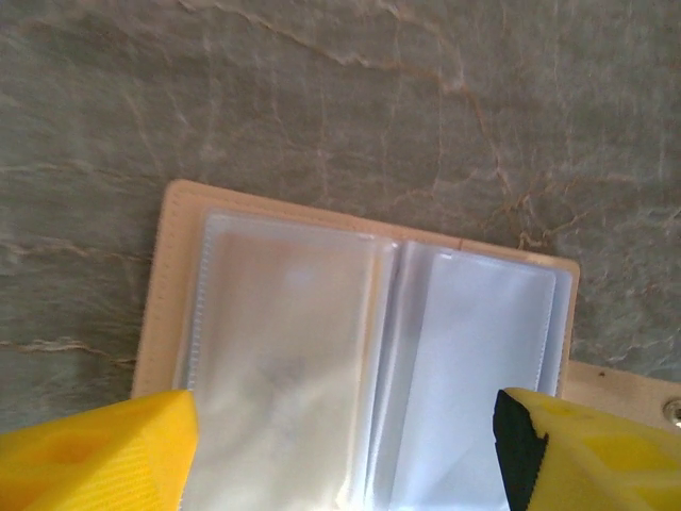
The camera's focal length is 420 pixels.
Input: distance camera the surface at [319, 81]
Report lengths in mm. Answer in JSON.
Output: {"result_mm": 137}
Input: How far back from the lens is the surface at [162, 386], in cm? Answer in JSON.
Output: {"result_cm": 12.2}
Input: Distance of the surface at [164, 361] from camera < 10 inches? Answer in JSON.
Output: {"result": true}
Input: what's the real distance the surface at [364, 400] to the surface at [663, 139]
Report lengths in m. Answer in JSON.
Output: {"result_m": 0.184}
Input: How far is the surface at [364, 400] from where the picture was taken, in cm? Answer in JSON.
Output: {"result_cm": 14.1}
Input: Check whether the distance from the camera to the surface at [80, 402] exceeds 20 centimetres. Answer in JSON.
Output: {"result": false}
